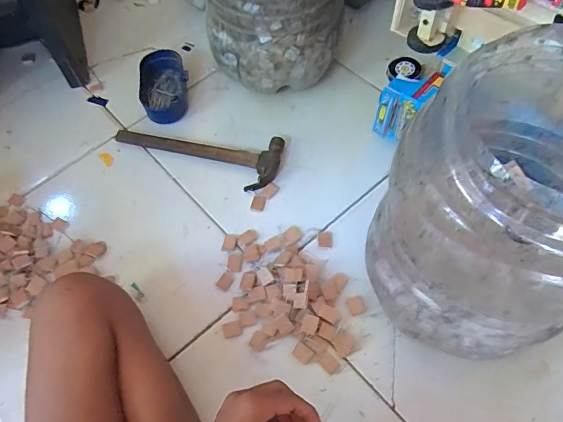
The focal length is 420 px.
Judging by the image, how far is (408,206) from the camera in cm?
37.9

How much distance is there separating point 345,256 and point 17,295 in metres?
0.482

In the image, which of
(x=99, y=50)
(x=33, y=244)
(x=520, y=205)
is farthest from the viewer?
(x=99, y=50)

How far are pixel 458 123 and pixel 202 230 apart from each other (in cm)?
42.4

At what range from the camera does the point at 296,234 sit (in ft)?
2.118

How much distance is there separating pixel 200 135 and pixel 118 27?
14.50 inches

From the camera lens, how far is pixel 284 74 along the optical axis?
71.7 cm

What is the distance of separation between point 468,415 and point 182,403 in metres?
0.351

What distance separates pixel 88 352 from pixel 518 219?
0.434 m

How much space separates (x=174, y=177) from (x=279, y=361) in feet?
1.148

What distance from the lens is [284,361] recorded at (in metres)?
0.555

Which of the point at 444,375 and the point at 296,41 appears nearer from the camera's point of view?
the point at 444,375

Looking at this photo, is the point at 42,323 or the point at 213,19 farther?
the point at 213,19

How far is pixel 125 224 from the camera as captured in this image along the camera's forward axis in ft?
2.212

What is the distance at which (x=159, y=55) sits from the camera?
805 mm

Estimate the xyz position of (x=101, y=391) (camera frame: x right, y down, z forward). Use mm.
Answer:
(-200, 201, 451)

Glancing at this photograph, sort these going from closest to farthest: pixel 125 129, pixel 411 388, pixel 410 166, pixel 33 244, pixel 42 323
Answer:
pixel 410 166, pixel 42 323, pixel 411 388, pixel 33 244, pixel 125 129

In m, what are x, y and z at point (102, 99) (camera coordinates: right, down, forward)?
(-0.349, -0.217, 0.811)

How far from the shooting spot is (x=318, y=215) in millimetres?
694

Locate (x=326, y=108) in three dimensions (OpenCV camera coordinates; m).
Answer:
(0.080, -0.186, 0.781)

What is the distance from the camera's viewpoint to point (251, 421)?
1.250 feet

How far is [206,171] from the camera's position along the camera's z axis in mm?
711

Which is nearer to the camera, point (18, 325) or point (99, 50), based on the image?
point (18, 325)
